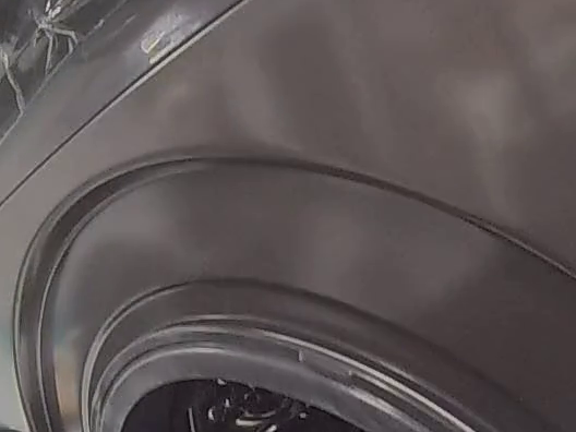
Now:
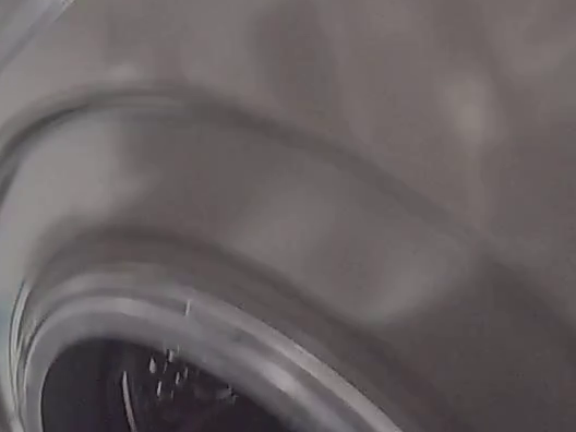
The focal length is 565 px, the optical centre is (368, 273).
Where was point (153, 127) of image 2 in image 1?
[246, 180]
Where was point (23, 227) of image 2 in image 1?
[102, 276]
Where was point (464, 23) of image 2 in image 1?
out of view
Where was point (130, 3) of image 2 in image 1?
[242, 68]
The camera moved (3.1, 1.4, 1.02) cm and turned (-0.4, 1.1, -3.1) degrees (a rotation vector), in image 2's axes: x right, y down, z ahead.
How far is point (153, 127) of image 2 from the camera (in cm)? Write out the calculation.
Same point in image 1: (246, 180)
Lens distortion: too large to triangulate
Depth by eye ≈ 16.8 cm
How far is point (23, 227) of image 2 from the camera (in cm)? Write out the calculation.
Same point in image 1: (102, 276)
Lens distortion: too large to triangulate
Depth by eye ≈ 23.7 cm
